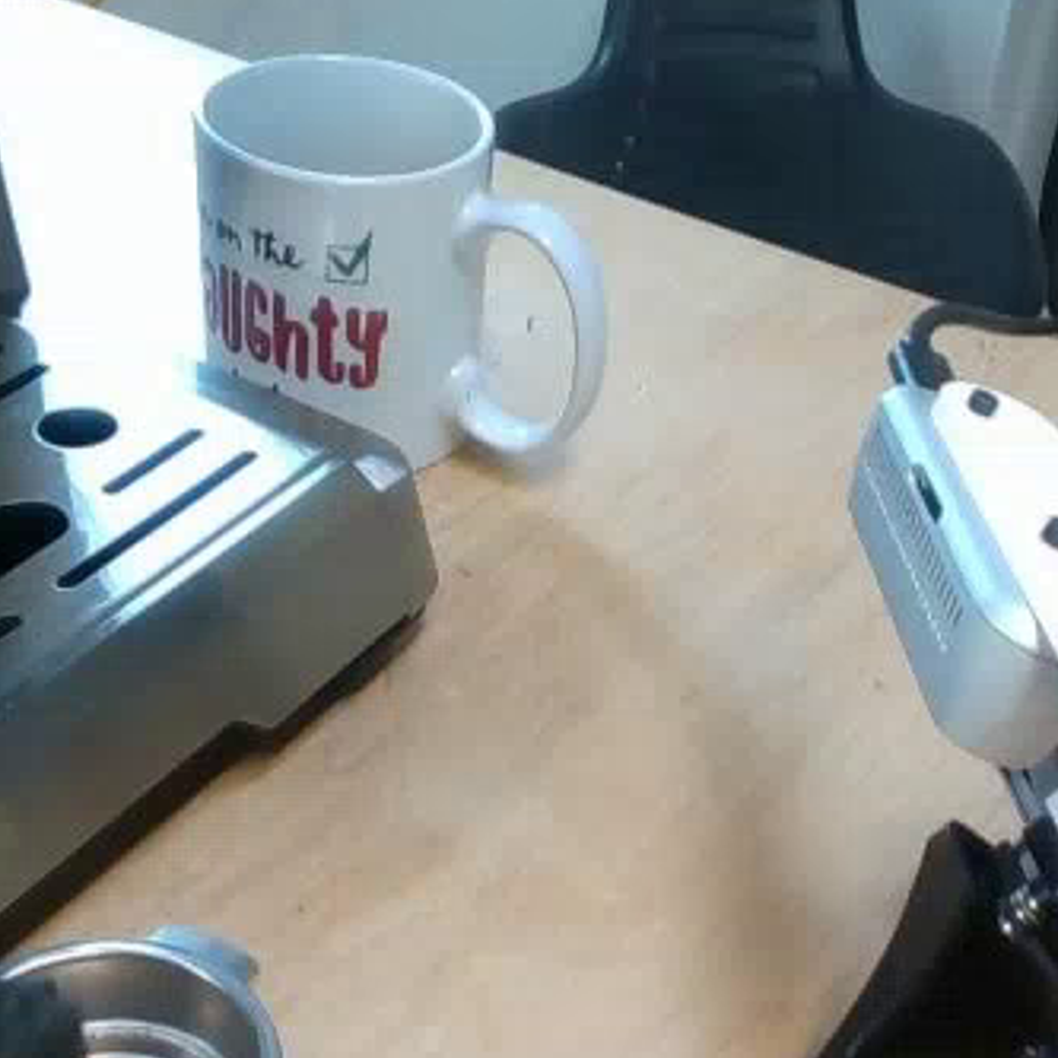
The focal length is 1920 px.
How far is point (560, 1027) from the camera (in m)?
0.406
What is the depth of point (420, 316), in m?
0.529
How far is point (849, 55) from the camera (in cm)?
121.4
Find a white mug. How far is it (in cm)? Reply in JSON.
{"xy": [354, 214], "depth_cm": 50.1}
